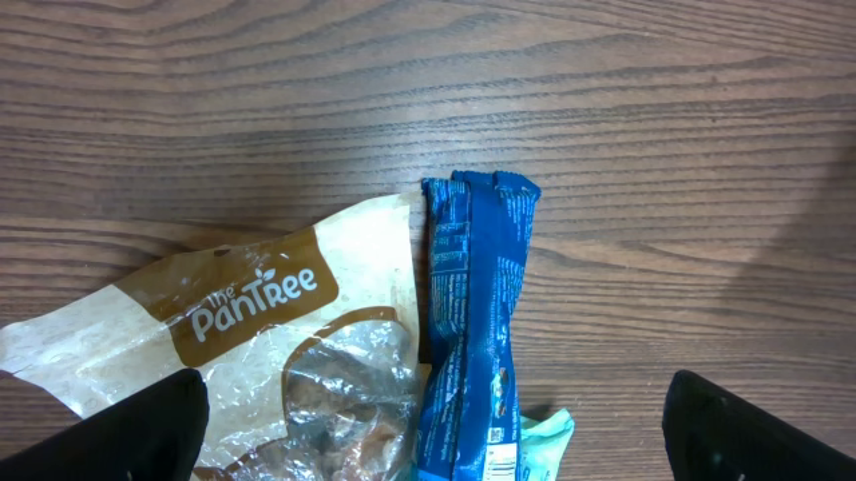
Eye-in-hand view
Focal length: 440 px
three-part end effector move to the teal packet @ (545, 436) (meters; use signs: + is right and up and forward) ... [0.063, -0.126, 0.094]
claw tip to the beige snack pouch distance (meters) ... 0.110
